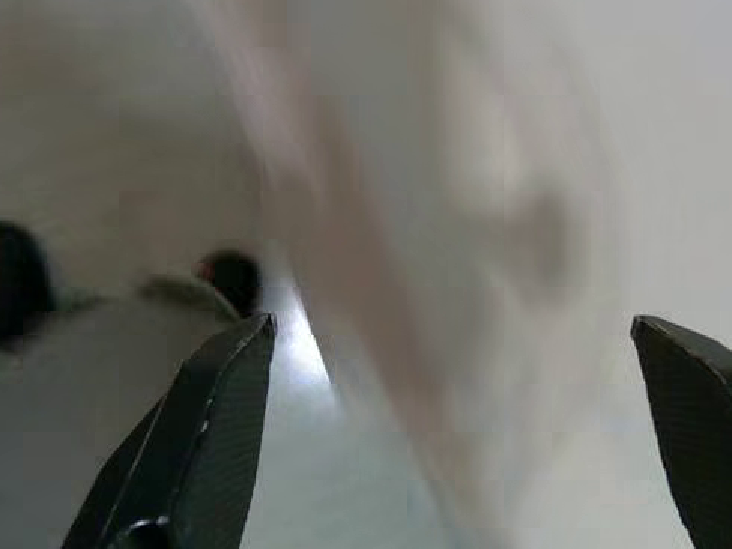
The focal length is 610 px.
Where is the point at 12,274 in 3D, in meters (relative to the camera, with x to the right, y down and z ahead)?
(-0.344, -0.001, 0.616)

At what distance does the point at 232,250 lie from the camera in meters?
0.62

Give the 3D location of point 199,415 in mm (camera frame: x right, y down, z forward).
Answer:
(-21, 18, 79)

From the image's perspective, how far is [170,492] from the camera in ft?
0.23

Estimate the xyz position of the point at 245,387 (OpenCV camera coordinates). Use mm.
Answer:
(-18, 17, 92)

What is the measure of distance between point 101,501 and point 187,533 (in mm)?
10

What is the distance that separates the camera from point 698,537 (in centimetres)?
8.5

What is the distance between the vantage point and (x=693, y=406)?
0.09 meters

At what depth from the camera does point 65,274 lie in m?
0.62

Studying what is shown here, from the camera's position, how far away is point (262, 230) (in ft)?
1.98

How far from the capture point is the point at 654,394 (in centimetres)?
10.2

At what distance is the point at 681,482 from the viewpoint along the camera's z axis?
9.0 centimetres

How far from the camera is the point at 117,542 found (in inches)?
2.61
